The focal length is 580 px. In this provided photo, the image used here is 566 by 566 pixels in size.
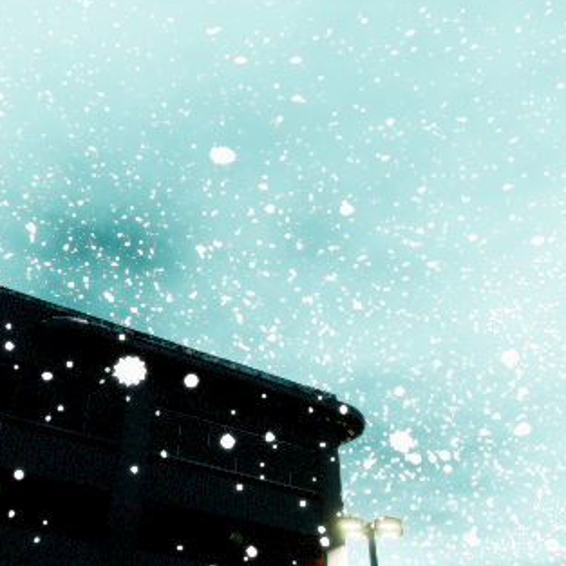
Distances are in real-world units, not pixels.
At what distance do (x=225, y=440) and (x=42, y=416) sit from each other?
50.8 ft

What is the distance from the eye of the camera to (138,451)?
18282 mm

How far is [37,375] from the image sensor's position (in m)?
17.6

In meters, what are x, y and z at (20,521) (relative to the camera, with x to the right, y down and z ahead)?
(-7.35, 6.67, 15.40)

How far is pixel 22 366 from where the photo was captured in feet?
57.2

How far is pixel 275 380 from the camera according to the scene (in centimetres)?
2200

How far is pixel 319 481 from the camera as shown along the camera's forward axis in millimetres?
22237

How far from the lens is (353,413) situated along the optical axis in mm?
23292

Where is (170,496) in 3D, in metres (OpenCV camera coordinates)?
(-3.70, 6.87, 18.47)

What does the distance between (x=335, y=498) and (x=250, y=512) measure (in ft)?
12.3

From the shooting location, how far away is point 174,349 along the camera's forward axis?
1970 cm

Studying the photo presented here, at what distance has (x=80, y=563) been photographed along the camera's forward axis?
15.9m

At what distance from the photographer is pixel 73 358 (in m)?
18.6

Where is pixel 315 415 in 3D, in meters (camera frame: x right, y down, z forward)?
(1.05, 4.98, 22.43)
